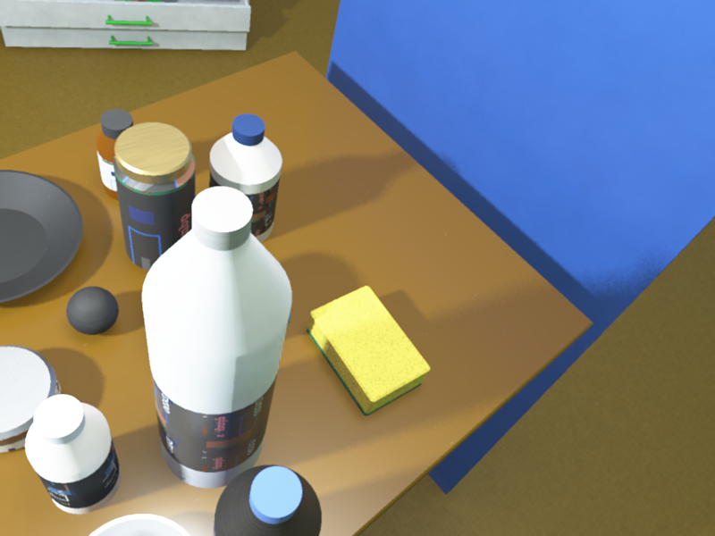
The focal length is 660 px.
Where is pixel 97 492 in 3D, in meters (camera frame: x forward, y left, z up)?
(0.506, 0.198, -0.172)

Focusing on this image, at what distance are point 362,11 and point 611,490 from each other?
1.157m

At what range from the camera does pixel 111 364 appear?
0.605 metres

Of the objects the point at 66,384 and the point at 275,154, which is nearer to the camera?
the point at 66,384

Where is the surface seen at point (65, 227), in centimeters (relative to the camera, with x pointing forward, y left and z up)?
(66.4, 29.3, 4.1)

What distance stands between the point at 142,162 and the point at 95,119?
140.7 centimetres

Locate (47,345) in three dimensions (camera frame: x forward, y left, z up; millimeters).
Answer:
(604, 282, -70)

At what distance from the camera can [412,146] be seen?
0.959 m

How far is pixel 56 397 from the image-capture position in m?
0.447

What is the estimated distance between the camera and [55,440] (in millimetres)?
436

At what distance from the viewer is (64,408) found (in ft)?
1.454

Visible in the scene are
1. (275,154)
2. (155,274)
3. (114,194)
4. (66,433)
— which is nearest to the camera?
(155,274)

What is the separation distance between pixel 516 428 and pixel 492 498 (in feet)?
0.589

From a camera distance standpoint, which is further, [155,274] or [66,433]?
[66,433]

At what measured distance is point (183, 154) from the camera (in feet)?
1.883

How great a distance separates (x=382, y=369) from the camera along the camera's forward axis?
2.017ft

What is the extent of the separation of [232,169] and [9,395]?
27.1cm

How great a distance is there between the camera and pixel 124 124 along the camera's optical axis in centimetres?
64.9

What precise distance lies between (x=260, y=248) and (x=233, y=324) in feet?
0.147

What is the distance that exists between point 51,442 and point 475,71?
619 mm

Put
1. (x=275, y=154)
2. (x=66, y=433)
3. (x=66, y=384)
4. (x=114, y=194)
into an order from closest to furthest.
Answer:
(x=66, y=433)
(x=66, y=384)
(x=275, y=154)
(x=114, y=194)

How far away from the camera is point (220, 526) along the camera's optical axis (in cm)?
41.9

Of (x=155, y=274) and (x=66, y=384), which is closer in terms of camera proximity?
(x=155, y=274)
